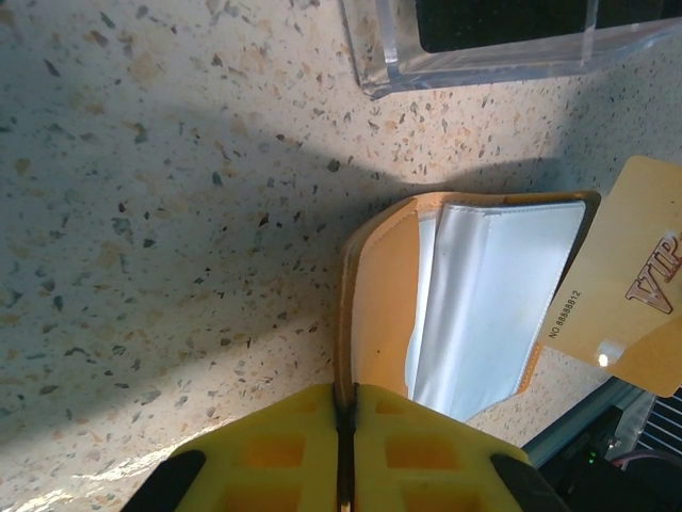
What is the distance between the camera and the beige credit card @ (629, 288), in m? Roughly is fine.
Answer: 0.16
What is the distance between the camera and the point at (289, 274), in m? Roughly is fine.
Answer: 0.11
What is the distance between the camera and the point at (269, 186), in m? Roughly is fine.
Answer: 0.10
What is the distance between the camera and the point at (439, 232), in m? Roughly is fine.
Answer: 0.13
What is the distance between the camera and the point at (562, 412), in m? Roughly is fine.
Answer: 0.32
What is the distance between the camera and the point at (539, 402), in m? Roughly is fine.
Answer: 0.27
